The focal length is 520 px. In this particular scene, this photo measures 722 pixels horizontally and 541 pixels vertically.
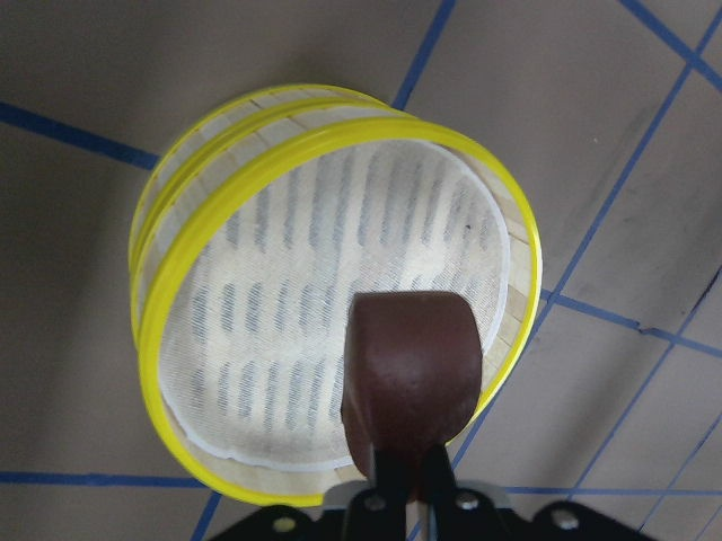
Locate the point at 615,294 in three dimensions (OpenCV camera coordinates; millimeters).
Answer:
(258, 23, 537)

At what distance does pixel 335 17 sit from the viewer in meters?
0.312

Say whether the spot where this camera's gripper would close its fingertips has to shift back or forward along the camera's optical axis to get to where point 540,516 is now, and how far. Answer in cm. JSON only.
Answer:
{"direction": "back", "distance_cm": 5.3}

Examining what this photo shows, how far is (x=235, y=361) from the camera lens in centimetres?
28.3

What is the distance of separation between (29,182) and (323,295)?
0.562 feet

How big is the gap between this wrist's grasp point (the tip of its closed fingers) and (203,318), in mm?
143

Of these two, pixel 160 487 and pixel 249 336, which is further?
pixel 160 487

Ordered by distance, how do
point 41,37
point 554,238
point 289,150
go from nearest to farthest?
1. point 289,150
2. point 41,37
3. point 554,238

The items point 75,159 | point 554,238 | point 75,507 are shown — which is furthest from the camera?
point 554,238

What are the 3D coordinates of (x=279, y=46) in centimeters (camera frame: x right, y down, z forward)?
(-5.0, -13.2, 30.6)

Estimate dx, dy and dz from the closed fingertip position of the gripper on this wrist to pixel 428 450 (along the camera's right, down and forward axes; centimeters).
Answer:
(0.5, -0.9, -1.8)

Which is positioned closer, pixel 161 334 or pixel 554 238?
pixel 161 334

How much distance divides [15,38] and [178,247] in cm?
14.8

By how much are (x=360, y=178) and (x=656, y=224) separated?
0.379 m

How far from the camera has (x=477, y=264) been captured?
31.7 centimetres

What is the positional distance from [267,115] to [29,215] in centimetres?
14.9

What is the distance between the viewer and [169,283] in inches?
8.59

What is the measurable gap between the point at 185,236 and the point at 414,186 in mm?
127

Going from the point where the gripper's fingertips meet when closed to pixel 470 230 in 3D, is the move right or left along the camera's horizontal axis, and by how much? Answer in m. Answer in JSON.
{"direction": "right", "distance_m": 0.050}

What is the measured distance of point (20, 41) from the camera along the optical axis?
257mm

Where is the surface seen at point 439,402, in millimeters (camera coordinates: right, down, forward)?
(21, 36, 144)

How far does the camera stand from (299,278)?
0.285m

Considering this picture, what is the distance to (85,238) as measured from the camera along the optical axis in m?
0.307

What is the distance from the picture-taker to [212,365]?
0.274 meters

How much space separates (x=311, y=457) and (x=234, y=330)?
0.337 ft

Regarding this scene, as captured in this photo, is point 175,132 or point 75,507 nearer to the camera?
point 175,132

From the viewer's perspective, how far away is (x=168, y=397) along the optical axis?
0.258 m
